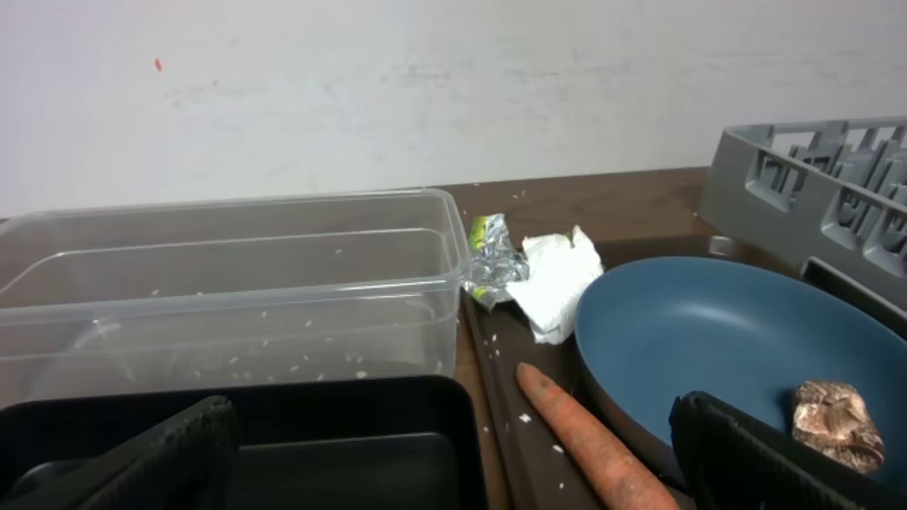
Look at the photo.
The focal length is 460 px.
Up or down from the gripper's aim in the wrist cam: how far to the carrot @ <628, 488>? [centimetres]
down: 12.8

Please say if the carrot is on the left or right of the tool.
right

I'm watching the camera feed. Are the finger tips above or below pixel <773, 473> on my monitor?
above

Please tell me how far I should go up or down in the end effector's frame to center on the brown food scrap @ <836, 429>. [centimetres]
down: 13.1

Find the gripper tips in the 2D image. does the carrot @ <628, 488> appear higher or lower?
lower

